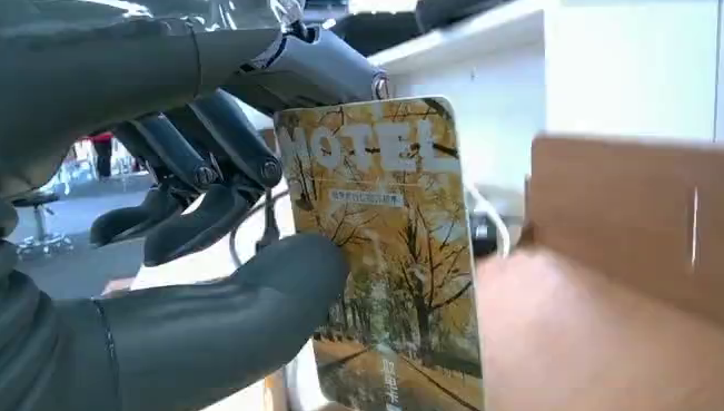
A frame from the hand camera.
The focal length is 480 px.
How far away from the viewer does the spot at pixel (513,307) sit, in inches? about 9.3 inches
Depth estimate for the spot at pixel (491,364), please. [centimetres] about 20.7 centimetres
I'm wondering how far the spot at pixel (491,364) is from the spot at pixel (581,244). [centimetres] about 8.8 centimetres
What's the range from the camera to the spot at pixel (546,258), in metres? about 0.261 metres
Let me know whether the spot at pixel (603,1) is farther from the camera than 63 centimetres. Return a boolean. false
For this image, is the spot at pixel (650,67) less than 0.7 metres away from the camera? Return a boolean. true
